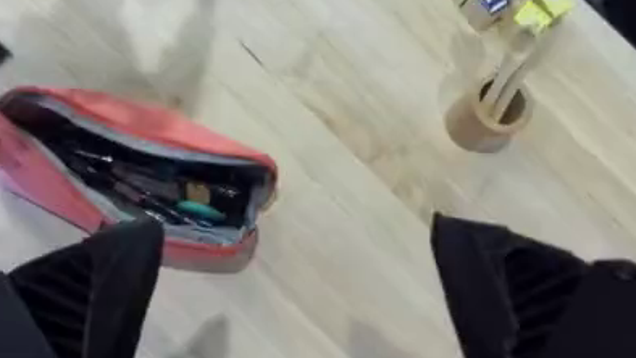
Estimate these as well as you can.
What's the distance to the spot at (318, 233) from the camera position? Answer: ~52.6 cm
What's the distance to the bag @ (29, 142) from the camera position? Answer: ~41.3 cm
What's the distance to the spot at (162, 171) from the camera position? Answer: ~47.7 cm
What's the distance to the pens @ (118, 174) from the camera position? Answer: ~47.2 cm
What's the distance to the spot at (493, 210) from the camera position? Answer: ~56.6 cm
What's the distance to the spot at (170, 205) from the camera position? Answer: ~47.7 cm
